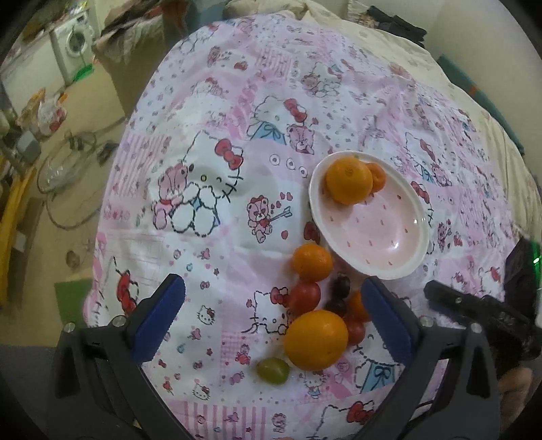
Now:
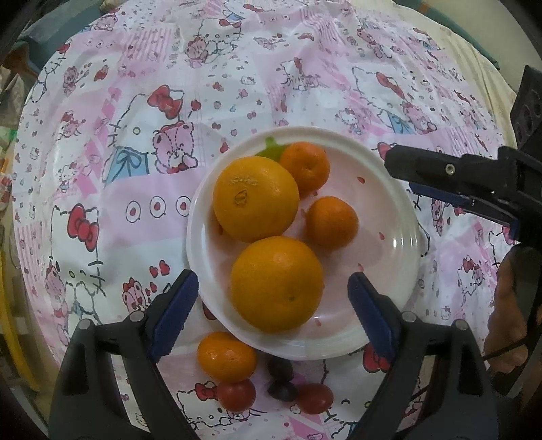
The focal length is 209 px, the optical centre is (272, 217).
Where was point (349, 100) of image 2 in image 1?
[399, 152]
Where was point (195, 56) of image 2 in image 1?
[308, 88]
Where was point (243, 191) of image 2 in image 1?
[351, 169]
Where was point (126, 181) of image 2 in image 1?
[271, 142]
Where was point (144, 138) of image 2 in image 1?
[281, 124]
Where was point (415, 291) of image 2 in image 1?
[420, 268]
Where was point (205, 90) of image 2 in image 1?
[321, 114]
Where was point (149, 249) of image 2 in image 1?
[283, 183]
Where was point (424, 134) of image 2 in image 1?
[442, 186]
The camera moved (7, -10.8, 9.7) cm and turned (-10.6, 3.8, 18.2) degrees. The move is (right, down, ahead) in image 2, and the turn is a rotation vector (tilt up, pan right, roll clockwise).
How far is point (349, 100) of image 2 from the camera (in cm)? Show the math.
In image 1: (399, 152)
Lens distortion: too large to triangulate
Estimated depth ≈ 22.3 cm
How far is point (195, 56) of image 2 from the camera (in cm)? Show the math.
In image 1: (308, 88)
Lens distortion: too large to triangulate
Estimated depth ≈ 22.8 cm
